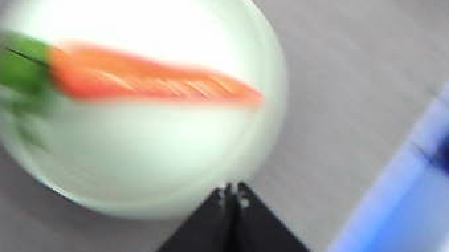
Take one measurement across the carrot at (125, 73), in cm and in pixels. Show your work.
Real size ≈ 12.5 cm
Edge pixels: (51, 71), (229, 76)
Size in the image = √((229 - 51)² + (76 - 71)²) = 178 px
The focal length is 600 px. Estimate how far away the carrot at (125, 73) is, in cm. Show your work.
Depth = focal length × real size / size in the image = 600 × 12.5 / 178 = 42.1 cm
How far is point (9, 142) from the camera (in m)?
0.43
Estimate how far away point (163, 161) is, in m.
0.42
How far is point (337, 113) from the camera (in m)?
0.44
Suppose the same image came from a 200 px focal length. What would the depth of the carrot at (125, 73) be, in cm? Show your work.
Depth = focal length × real size / size in the image = 200 × 12.5 / 178 = 14.0 cm
